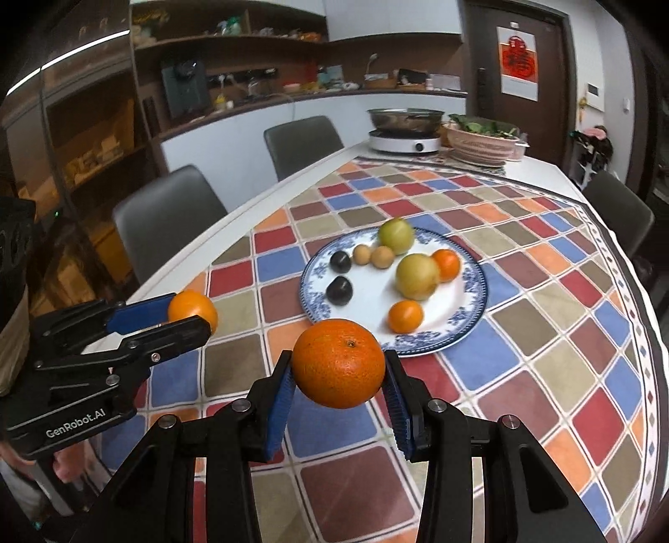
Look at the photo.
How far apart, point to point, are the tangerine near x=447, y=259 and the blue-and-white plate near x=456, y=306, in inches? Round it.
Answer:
2 inches
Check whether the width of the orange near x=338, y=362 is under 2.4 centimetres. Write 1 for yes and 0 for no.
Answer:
0
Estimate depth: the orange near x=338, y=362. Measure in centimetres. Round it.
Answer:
10 centimetres
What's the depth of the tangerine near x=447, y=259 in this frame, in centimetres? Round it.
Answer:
27 centimetres
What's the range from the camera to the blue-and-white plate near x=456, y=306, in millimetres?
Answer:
255 millimetres
